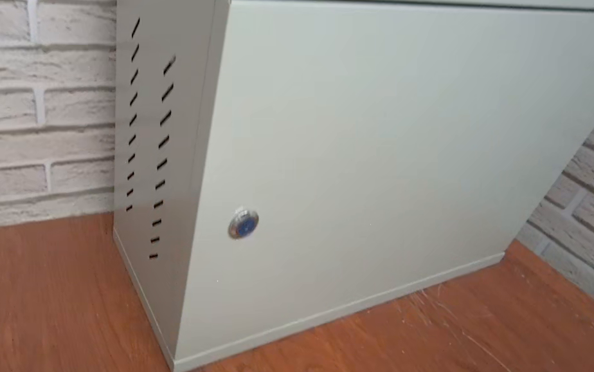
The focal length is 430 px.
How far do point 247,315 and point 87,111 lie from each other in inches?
12.40

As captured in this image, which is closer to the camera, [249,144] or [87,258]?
[249,144]

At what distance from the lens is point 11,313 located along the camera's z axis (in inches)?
15.65

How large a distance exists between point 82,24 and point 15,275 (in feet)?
0.92

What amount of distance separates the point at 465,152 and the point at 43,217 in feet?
1.69

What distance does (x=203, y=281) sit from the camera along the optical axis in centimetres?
35.5

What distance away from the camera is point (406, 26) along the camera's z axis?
33.3 cm

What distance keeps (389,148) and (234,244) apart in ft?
0.51

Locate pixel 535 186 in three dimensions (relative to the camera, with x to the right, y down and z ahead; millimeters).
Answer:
(289, 6, 632)

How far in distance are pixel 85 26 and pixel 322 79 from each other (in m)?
0.32

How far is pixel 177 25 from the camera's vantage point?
0.30 meters

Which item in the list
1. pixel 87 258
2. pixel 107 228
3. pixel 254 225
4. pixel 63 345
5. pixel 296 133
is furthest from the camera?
pixel 107 228

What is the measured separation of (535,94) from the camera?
0.49 meters

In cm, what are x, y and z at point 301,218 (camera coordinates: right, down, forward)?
(0.0, 2.8, 38.6)

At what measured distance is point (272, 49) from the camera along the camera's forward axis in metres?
0.28

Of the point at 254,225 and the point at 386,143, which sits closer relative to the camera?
the point at 254,225

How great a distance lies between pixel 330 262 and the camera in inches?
17.92

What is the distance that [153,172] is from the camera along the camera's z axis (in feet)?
1.24

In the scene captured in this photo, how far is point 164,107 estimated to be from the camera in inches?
13.20

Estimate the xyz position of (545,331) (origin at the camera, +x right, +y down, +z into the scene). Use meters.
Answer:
(0.310, 0.180, 0.631)

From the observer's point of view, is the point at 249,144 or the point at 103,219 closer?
the point at 249,144

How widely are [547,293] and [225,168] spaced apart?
58.2cm

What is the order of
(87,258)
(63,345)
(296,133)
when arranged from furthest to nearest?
(87,258) → (63,345) → (296,133)
